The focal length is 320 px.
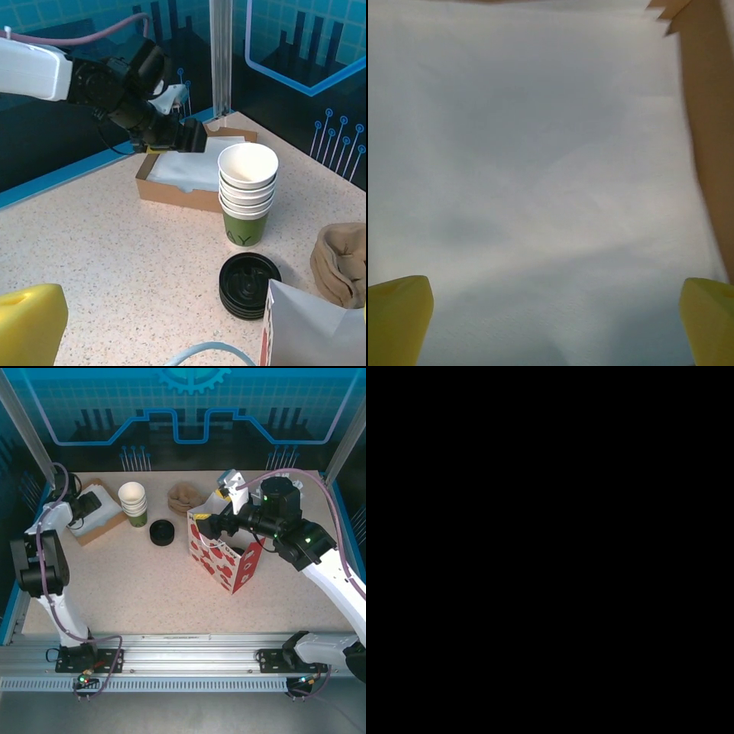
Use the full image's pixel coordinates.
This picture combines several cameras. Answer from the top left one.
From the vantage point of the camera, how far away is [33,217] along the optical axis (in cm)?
66.9

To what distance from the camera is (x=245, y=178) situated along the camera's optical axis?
0.490 m

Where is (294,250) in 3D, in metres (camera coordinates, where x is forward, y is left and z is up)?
(0.553, -0.196, -0.119)

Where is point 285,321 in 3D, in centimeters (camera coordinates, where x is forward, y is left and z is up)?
(23.9, -7.7, -10.5)

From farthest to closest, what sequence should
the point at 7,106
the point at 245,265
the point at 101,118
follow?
1. the point at 7,106
2. the point at 245,265
3. the point at 101,118

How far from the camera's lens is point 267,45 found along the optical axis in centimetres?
71.6

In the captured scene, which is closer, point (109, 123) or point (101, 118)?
point (101, 118)

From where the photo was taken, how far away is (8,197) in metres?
0.740

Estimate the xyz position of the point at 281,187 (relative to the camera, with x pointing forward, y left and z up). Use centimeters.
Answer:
(67.0, -21.0, -0.9)

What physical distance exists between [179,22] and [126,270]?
1.848 ft

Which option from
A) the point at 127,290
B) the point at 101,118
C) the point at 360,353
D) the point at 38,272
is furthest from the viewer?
the point at 38,272

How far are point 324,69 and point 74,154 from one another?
0.591 metres

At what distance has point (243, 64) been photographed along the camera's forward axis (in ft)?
2.668

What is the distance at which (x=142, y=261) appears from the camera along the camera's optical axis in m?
0.568

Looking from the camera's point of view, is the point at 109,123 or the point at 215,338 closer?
the point at 215,338

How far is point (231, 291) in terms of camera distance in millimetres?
466

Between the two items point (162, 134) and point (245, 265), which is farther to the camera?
point (162, 134)

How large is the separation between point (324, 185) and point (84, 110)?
1.827ft

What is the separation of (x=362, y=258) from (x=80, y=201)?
1.762 ft

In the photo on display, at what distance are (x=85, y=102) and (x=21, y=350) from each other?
0.382 meters

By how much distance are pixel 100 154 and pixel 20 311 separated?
30.31 inches

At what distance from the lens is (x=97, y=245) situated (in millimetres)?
603

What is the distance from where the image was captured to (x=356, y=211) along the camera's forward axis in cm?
60.4
